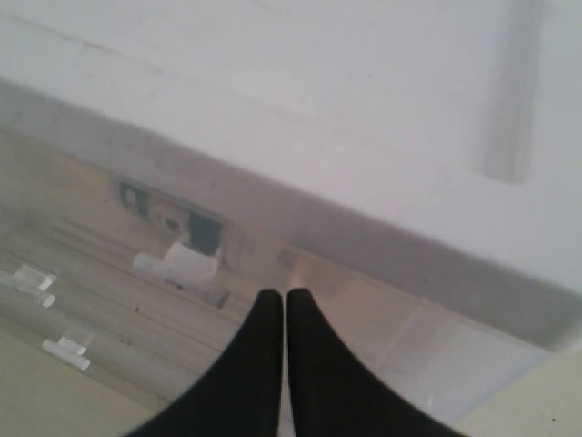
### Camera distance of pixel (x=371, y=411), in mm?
65mm

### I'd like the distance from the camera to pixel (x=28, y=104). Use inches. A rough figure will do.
4in

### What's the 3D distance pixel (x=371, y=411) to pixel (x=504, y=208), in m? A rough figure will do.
0.04m

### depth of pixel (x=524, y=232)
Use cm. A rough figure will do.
8cm

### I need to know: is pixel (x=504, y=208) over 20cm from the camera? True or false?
False

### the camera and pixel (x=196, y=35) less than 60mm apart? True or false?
False

